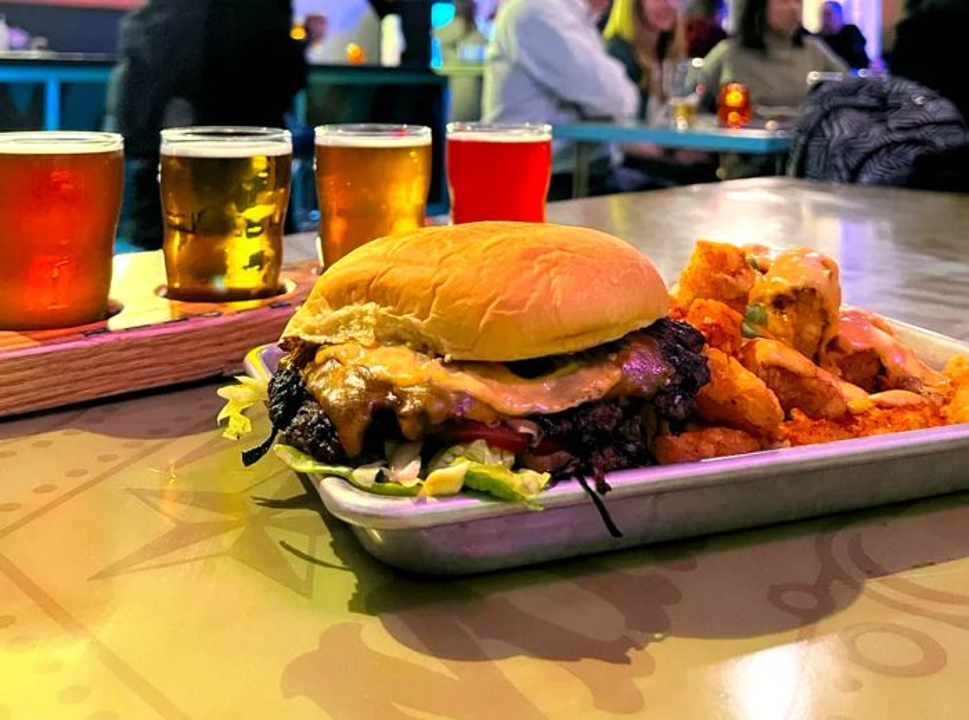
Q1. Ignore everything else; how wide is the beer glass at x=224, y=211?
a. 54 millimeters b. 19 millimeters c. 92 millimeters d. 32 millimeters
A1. a

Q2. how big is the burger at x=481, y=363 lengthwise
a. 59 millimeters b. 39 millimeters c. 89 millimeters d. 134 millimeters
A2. d

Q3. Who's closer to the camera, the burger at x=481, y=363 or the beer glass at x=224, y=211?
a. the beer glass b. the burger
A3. b

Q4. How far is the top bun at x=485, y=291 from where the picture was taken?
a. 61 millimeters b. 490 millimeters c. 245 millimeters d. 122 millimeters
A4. b

